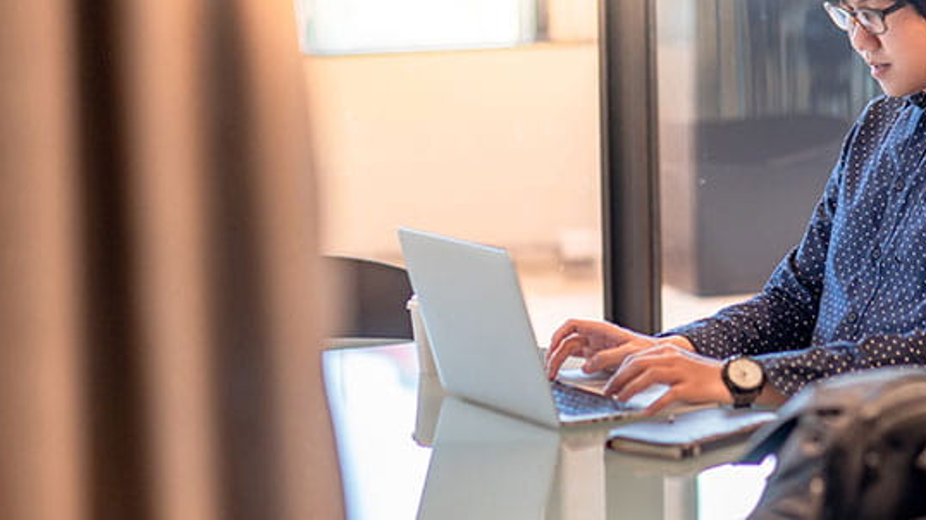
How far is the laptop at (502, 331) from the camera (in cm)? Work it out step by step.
Opposite edges: (400, 228), (623, 419)
Physical size: about 31.1 cm
Size in the image = sqrt((623 - 400)^2 + (419 - 228)^2) = 294 px
Focal length: about 3240 px
Distance from the camera = focal length * physical size / size in the image = 3240 * 31.1 / 294 = 342.7 cm
